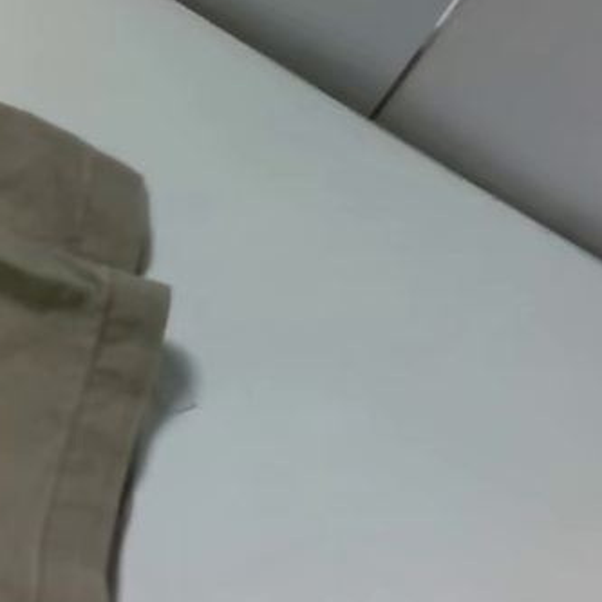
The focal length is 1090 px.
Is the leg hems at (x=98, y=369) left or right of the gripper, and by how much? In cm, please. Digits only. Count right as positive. -3.8
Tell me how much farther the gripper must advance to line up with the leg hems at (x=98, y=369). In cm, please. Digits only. 23.4
